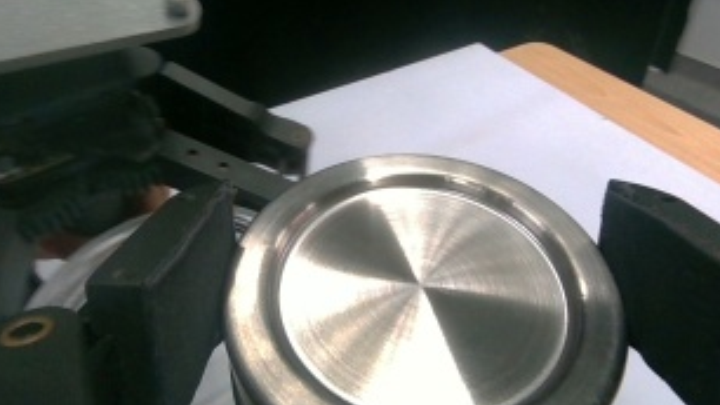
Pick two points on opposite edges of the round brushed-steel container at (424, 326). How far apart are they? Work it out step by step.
Real span ~ 6.2 cm
Edges: (227, 310), (620, 310)
Span in the image = 620 - 227 = 393 px
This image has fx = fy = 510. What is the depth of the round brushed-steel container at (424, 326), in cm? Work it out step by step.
Depth = focal length * real span / span in the image = 510 * 6.2 / 393 = 8.0 cm
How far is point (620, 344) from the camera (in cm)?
7.8
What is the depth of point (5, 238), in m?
0.130
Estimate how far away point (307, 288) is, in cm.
8.4
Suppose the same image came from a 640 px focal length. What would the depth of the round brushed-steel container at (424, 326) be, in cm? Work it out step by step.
Depth = focal length * real span / span in the image = 640 * 6.2 / 393 = 10.1 cm
